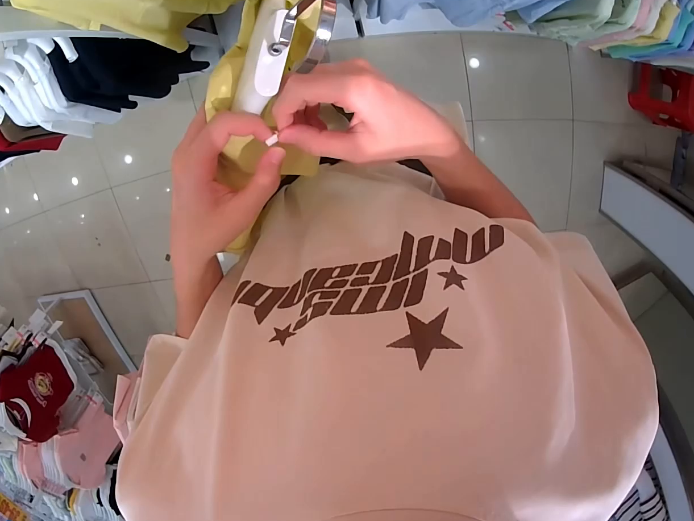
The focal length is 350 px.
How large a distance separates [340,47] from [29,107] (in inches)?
47.65

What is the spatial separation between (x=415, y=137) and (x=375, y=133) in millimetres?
32

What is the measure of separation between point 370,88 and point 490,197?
0.591 ft

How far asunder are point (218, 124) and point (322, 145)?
80mm

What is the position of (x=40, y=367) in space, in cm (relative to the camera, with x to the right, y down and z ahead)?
(-152.2, 55.9, 119.3)

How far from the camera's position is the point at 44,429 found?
3.607ft

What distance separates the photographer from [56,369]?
1.279 m

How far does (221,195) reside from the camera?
0.255m

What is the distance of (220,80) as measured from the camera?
0.770ft

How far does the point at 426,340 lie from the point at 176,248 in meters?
0.223

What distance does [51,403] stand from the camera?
1.199 m

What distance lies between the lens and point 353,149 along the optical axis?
0.840 ft

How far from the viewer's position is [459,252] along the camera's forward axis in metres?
0.273

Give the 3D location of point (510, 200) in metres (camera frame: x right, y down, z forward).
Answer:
(0.193, -0.068, 0.370)

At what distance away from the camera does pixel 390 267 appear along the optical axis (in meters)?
0.282

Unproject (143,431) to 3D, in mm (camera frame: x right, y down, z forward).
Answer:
(-163, 145, 227)

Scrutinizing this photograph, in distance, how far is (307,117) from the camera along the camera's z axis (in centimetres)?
28.8
